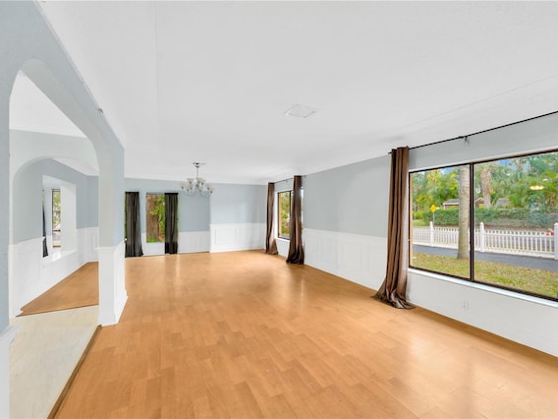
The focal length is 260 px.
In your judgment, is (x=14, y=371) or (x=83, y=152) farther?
(x=83, y=152)

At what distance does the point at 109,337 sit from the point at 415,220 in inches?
173

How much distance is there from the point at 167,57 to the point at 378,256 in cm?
410

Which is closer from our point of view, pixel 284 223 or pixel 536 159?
pixel 536 159

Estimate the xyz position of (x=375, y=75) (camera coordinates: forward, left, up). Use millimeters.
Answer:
(2171, -838, 1153)

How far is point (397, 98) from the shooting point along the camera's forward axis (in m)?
2.62

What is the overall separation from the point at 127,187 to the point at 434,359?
27.3 feet

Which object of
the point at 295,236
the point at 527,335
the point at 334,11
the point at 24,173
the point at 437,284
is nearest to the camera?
the point at 334,11

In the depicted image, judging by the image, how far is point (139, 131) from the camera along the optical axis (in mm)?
3745

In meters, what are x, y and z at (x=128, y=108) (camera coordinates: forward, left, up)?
(2.93, 1.65, 1.11)

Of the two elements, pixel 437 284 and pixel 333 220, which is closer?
pixel 437 284

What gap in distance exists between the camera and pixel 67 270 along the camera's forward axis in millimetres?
5730

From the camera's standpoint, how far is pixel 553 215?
2644 millimetres

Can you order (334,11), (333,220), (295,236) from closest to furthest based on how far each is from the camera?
(334,11) → (333,220) → (295,236)

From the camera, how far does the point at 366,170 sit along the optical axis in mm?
4747

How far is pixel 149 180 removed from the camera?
26.6ft

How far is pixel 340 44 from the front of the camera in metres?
1.78

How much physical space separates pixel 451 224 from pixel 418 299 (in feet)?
4.00

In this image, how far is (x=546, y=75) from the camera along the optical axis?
2062 millimetres

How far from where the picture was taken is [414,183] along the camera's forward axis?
13.3 feet

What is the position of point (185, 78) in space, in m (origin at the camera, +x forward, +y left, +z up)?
(2.30, 0.81, 1.15)

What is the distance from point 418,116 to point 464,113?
0.48 meters

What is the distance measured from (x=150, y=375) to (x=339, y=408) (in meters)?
1.63
